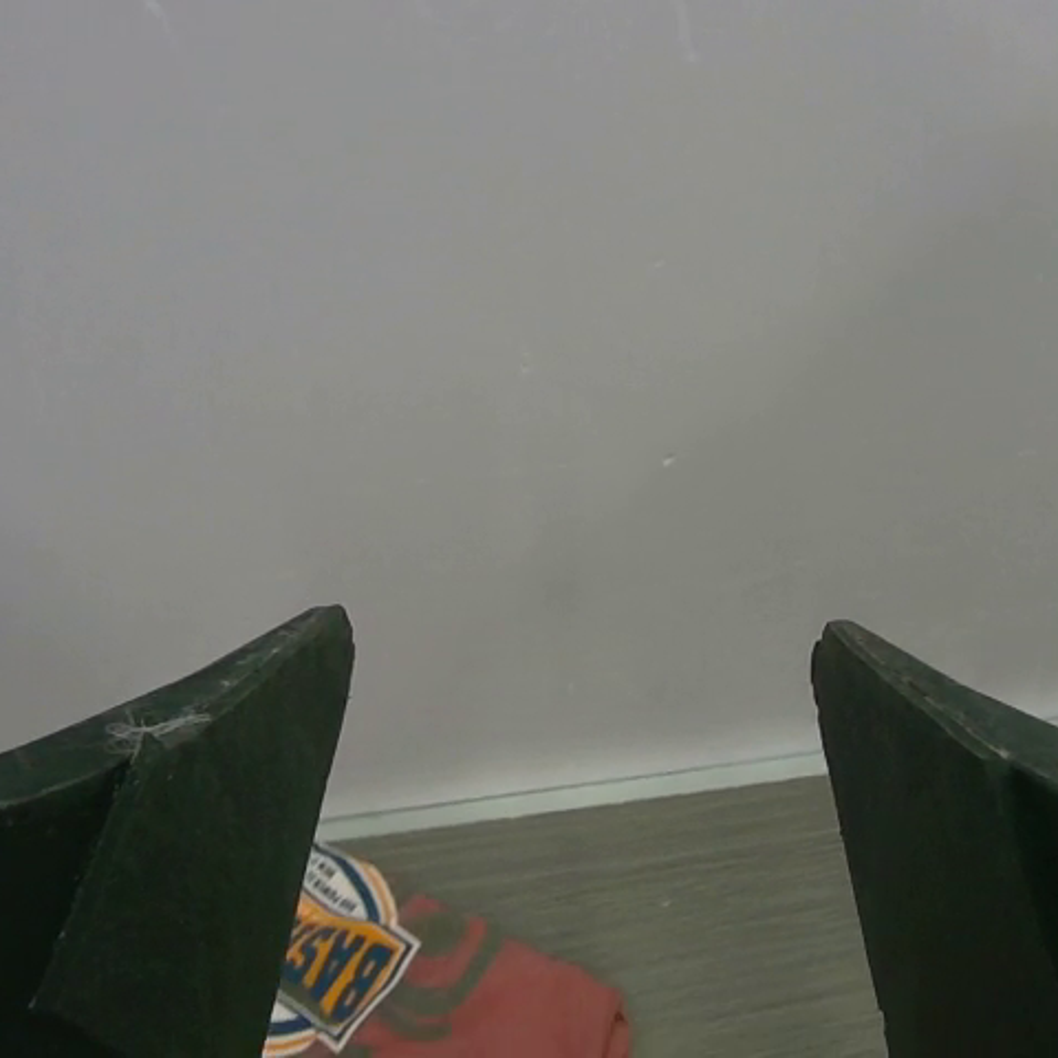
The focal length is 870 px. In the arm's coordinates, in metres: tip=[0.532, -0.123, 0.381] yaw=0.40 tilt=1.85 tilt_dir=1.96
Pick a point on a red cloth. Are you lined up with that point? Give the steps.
Red cloth: pixel (477, 992)
Spot straight below the gripper: below the image
Gap right in the image ≈ -0.056 m
Gap up in the image ≈ 0.107 m
Image right, in the arm's axes = (cos(yaw), sin(yaw)) = (cos(0.40), sin(0.40)) = (0.921, 0.389)
Image up, in the arm's axes = (-sin(yaw), cos(yaw)) = (-0.389, 0.921)
Move = gap right × image right + gap up × image up = -0.056 × (0.921, 0.389) + 0.107 × (-0.389, 0.921) = (-0.093, 0.077) m
Target = tip + move = (0.532, -0.123) + (-0.093, 0.077) = (0.439, -0.046) m
Distance to move = √((-0.093)² + 0.077²) = 0.121 m
Lined up (within 0.02 m)? 0.121 ≥ 0.02, so no
